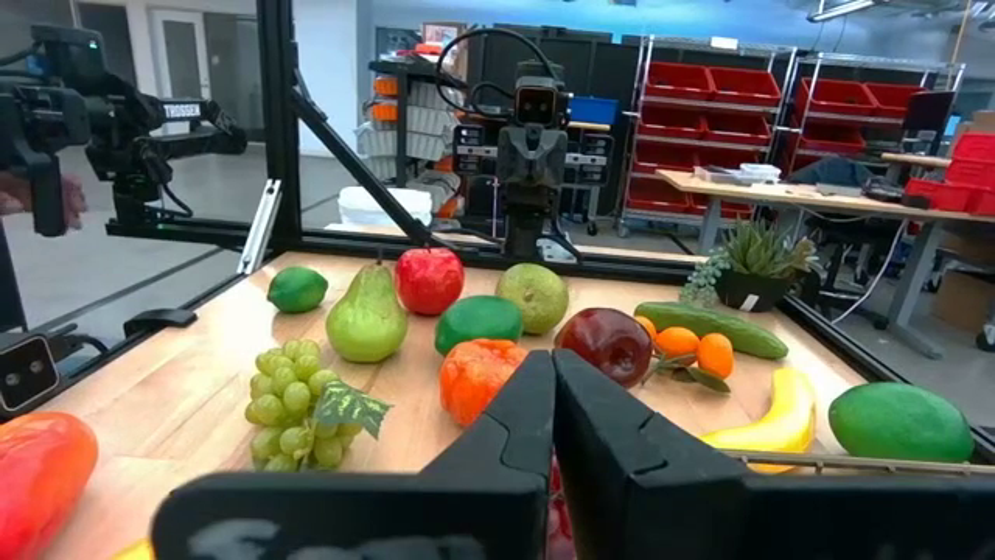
The dark red apple at column 602, row 333, left of the hand or right of it? Right
What is the full left/right, up/down, forward/back move of the jaws toward the banana at column 782, row 433? Right 19.2 cm / down 17.1 cm / forward 20.1 cm
Along the approach direction, how far is the dark red apple at column 602, row 333 past the fingertips? 28.7 cm
